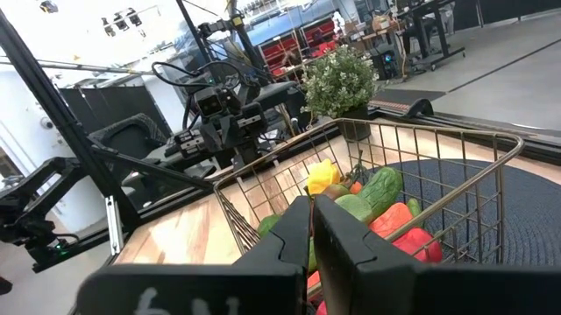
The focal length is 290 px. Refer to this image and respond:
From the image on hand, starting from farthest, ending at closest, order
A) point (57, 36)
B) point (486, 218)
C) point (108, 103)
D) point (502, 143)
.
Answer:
point (57, 36)
point (108, 103)
point (502, 143)
point (486, 218)

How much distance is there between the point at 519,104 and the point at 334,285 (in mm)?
2744

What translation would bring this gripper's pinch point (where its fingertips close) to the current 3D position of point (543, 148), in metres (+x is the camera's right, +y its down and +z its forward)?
(0.309, -0.032, 0.238)

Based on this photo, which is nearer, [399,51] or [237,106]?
[237,106]

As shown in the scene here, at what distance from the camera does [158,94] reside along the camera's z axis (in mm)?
3679

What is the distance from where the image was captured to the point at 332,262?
76 mm

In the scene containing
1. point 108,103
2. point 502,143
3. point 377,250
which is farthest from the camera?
point 108,103

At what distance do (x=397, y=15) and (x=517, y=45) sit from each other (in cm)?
140.5

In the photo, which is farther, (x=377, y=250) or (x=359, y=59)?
(x=359, y=59)

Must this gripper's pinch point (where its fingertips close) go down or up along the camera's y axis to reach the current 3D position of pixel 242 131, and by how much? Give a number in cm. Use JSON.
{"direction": "up", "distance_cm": 7.7}

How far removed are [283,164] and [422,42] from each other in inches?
151.12

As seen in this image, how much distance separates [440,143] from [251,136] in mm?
363

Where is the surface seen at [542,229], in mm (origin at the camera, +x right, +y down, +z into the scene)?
(240, 66, 262)

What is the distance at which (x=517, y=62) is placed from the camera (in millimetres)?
2906

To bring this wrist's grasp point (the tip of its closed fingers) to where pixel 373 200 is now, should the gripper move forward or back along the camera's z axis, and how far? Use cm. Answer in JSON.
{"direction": "forward", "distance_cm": 18.6}

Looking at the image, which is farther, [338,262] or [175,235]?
[175,235]

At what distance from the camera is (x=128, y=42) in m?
3.843

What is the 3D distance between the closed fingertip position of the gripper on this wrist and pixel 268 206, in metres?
0.415

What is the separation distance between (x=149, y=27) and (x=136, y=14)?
218 mm

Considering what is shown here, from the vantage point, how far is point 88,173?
0.700 metres

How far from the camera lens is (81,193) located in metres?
3.354

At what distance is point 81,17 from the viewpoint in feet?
11.751

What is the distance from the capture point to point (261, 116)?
1.973ft

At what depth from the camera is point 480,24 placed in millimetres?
4055

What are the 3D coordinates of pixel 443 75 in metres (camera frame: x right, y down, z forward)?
(1.880, -0.990, 3.351)

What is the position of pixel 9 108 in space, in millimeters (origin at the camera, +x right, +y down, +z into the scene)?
(-2774, -505, 2837)

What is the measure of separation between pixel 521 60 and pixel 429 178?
138.74 inches
